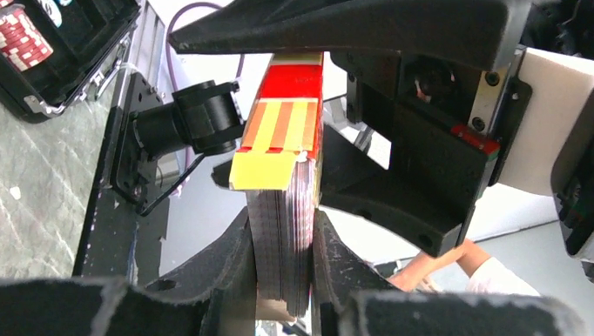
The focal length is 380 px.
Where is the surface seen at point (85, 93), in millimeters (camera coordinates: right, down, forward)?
(-205, -72, 366)

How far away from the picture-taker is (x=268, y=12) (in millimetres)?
144

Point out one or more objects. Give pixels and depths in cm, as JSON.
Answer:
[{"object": "case", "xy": [66, 65], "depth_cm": 37.4}]

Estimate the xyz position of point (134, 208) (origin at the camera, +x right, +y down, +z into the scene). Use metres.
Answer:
(-0.192, 0.048, 0.447)

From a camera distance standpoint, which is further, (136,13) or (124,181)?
(136,13)

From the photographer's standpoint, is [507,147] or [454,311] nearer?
[454,311]

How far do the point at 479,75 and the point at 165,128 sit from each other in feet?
1.316

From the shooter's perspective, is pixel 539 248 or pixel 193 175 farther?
pixel 539 248

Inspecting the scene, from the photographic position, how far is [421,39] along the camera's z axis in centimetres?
11.6

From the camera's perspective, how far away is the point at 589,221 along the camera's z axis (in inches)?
4.27

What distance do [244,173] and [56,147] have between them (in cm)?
33.8

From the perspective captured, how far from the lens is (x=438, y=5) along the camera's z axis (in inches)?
4.28

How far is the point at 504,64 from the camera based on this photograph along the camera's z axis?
4.31 inches

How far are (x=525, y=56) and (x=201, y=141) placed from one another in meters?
0.382

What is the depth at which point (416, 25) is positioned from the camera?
0.376 ft

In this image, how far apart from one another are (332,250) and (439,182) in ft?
0.297

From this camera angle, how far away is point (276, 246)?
0.099m

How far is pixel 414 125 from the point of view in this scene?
0.165 meters
